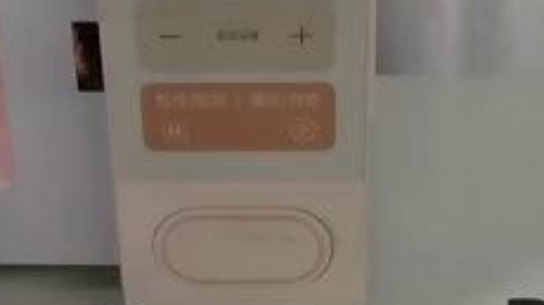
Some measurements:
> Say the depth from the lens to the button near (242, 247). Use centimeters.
29.6 cm.
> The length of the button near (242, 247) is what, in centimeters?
5.7 cm.
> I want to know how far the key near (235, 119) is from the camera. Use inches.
11.0 in.
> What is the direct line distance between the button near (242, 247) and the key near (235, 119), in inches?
1.8 in.
